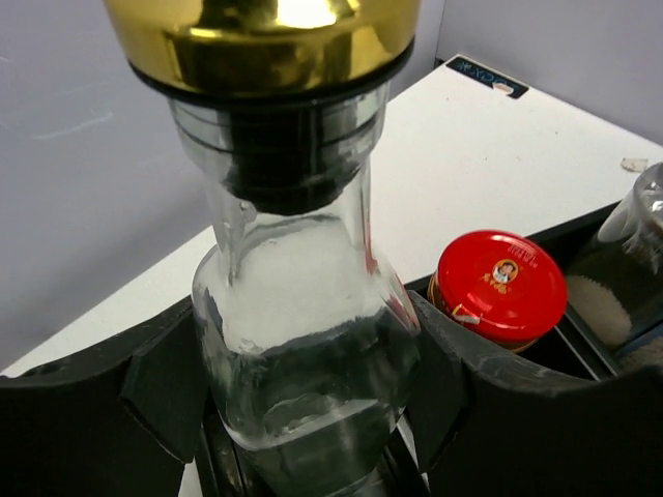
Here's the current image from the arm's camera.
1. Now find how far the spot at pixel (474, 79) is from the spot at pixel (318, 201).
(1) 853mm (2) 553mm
(2) 553mm
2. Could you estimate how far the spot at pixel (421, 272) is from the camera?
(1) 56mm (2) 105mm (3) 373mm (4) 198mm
(3) 373mm
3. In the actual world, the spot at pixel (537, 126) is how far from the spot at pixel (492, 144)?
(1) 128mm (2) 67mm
(2) 67mm
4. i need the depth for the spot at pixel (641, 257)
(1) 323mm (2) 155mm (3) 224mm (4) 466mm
(3) 224mm
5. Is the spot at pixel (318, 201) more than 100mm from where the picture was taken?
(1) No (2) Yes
(1) No
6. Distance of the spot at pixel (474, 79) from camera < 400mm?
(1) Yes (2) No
(2) No
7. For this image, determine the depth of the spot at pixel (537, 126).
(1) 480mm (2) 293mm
(1) 480mm
